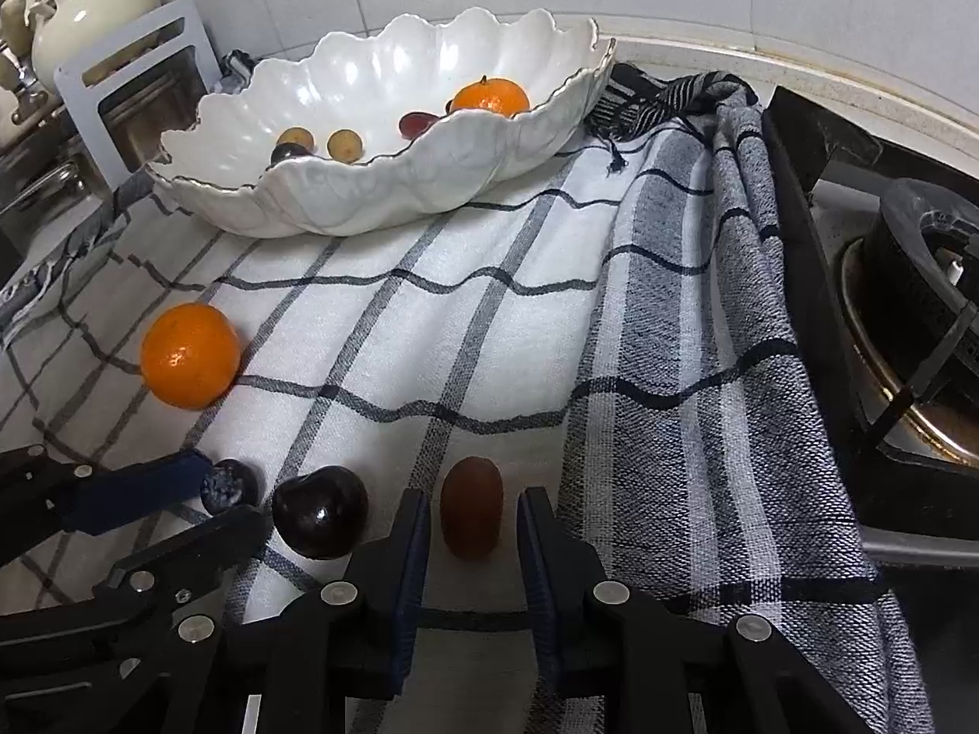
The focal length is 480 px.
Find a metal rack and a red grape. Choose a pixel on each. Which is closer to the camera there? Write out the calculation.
Metal rack: pixel (139, 86), depth: about 32.1 cm
Red grape: pixel (472, 515), depth: about 12.6 cm
Depths: 12.6 < 32.1
Closer: red grape
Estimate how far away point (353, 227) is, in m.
0.204
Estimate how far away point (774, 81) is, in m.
0.267
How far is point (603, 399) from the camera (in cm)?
13.5
